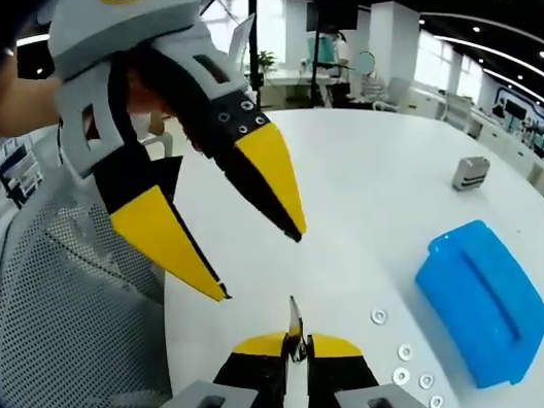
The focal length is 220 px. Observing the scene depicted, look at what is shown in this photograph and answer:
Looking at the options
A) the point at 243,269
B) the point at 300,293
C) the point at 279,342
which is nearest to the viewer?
the point at 279,342

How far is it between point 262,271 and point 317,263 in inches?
2.25

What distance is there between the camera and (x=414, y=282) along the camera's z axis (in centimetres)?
18.0

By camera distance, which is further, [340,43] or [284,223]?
[340,43]

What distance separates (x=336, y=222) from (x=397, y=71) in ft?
16.156

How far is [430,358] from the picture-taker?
4.56 inches

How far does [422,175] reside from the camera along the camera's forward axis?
0.348 m

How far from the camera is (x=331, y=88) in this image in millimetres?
1999

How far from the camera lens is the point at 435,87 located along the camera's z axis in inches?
151.86

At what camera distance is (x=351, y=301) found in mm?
175

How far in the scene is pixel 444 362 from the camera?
107 mm

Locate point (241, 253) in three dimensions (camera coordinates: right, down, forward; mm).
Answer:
(-33, 53, 227)

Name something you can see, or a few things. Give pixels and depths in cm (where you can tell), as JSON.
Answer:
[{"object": "tweezers", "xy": [294, 319]}, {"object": "desk", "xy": [376, 202], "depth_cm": 28.6}]

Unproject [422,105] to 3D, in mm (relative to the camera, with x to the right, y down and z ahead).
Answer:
(2092, -1503, 2351)

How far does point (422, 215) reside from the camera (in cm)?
26.0

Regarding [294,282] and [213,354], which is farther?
[294,282]

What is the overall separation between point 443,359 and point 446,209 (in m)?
0.245

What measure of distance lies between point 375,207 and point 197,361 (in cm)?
27.9
